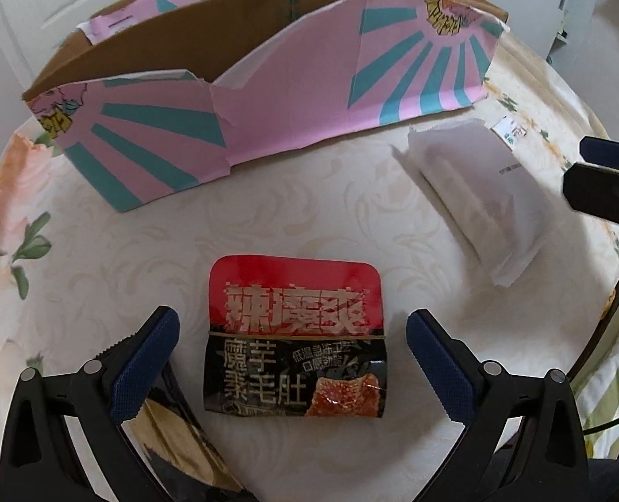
If I'm looking through this camera, how far away is the red pack at column 296, row 338 in centimeters? -> 10.3 cm
How far away from the viewer does point column 150, row 382 sit in centimeters? -> 7.6 cm
Guess how far point column 483, row 260 is from the lens. Measure in centimeters. -> 12.7 cm
What's the camera's distance to point column 315, row 17 in centimeters? -> 7.7 cm
How far into the scene is point column 386, row 128, counting from the camera in centimeters? -> 17.1 cm
Tell me: point column 316, row 165 or point column 360, row 280, which is nearer the camera? -> Point column 360, row 280
dist the red pack at column 296, row 338 to point column 360, row 280 in centimeters? -> 3.8 cm
